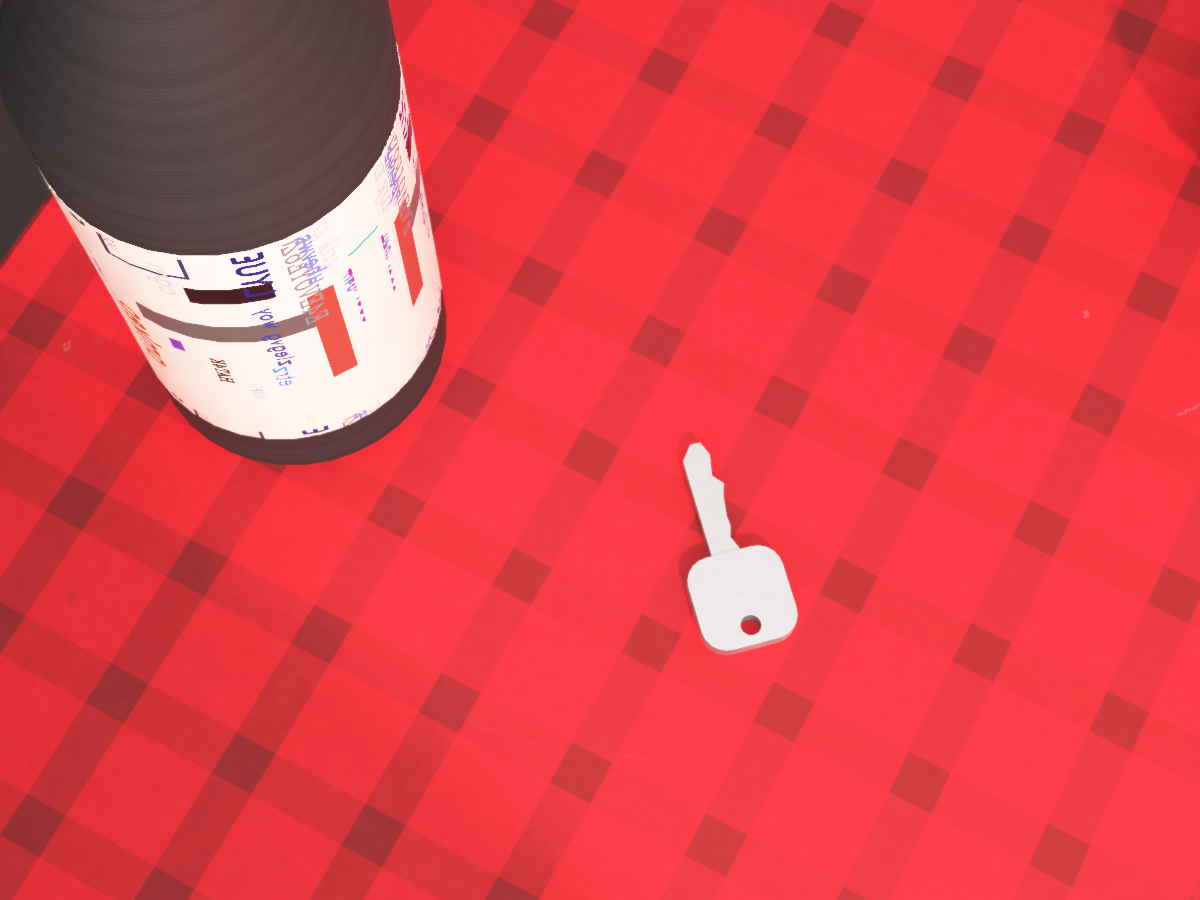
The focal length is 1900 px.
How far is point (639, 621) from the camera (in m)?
0.367
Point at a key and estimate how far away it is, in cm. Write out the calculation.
Pixel: (733, 574)
Endpoints: (695, 443), (756, 647)
Span in pixels = sqrt((756 - 695)**2 + (647 - 443)**2) = 213 px
Physical span ~ 4.3 cm
Distance = focal length * physical span / span in pixels = 1900 * 4.3 / 213 = 38.4 cm
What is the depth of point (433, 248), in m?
0.359
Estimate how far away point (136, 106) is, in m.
0.265
